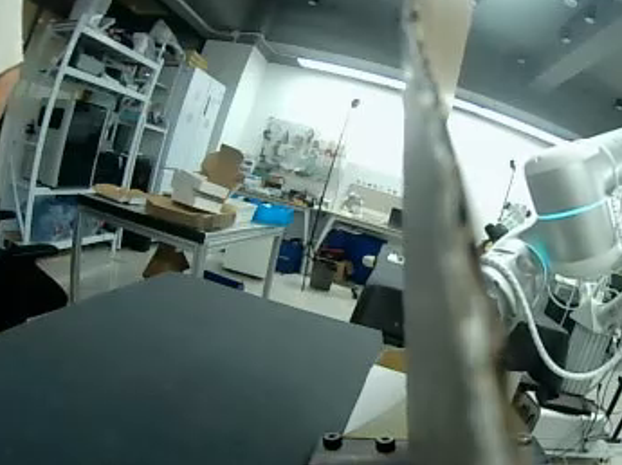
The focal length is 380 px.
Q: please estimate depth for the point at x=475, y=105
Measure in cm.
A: Around 410.6 centimeters.
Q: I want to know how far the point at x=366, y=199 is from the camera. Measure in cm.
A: Around 458.1 centimeters.
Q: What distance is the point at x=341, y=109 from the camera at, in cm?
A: Around 473.0 centimeters.
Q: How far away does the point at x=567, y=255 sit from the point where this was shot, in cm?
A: Around 41.3 centimeters.
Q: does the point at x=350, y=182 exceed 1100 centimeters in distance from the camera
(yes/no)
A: No.
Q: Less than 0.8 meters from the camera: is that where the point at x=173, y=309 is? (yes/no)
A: Yes.
